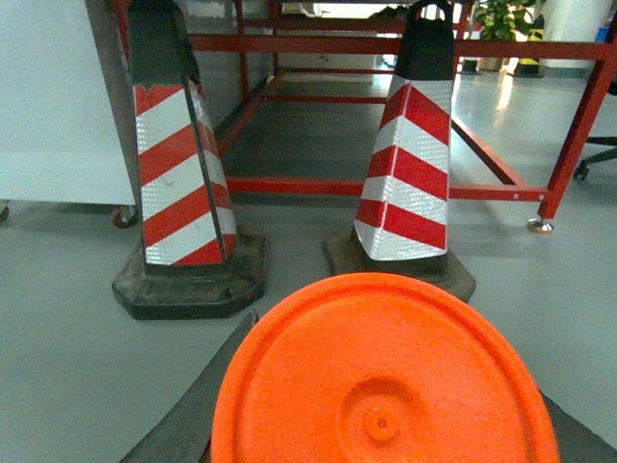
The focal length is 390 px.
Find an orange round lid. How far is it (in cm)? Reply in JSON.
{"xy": [371, 367], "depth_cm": 6.4}
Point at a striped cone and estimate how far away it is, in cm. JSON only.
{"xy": [196, 267], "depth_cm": 94.2}
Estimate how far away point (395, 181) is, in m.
0.894
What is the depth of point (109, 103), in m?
1.061
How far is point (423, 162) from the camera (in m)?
0.883
